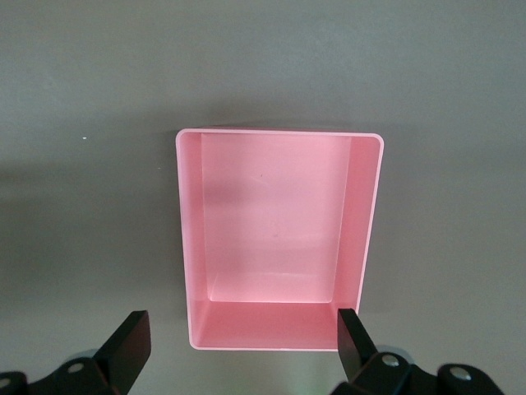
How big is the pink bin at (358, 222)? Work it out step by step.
Physical size ≈ 32.1 cm
Edge pixels: (276, 349), (279, 131)
Size in pixels = sqrt((279 - 276)^2 + (349 - 131)^2) = 218 px
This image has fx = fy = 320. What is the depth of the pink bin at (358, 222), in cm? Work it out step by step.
Distance = focal length * physical size / size in pixels = 320 * 32.1 / 218 = 47.1 cm
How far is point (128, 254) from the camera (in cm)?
52.1
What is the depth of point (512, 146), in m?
0.47
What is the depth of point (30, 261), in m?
0.52
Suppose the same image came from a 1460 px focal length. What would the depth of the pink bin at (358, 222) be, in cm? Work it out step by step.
Distance = focal length * physical size / size in pixels = 1460 * 32.1 / 218 = 215.0 cm
